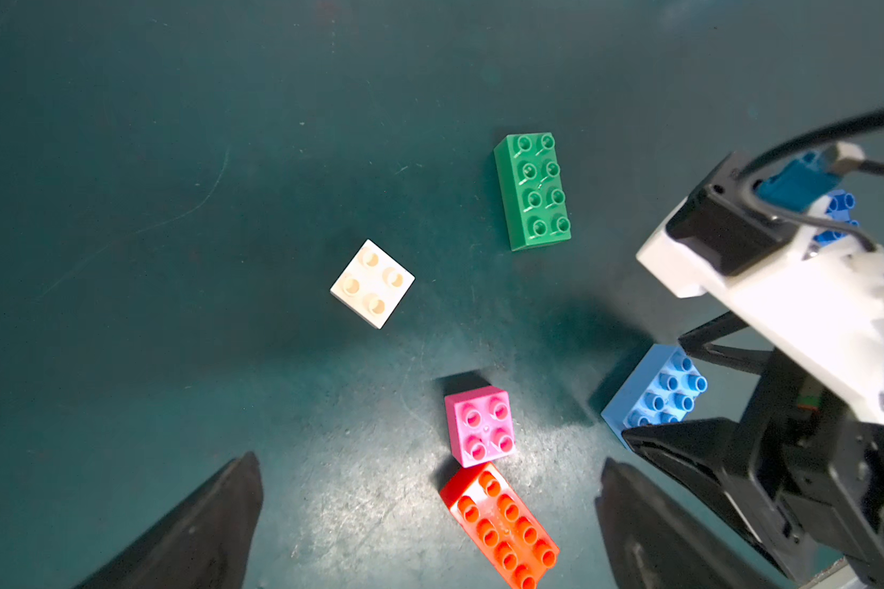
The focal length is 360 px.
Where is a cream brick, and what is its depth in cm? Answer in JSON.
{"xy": [371, 283], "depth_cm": 18.5}
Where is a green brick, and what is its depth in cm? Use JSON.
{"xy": [533, 190], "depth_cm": 21.1}
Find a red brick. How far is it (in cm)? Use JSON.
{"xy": [500, 531], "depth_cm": 18.8}
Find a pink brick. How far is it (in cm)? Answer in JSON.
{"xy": [480, 424], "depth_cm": 18.9}
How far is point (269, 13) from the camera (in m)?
0.20
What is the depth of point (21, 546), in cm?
15.3
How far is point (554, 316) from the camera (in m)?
0.23
